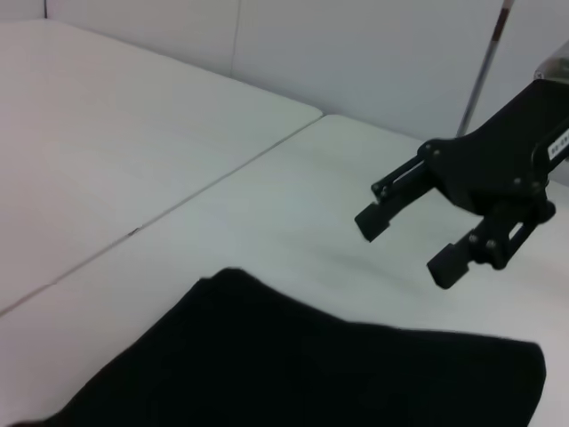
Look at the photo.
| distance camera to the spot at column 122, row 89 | 765 mm |
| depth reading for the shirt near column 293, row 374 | 358 mm |
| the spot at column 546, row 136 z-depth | 340 mm |
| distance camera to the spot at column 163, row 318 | 382 mm |
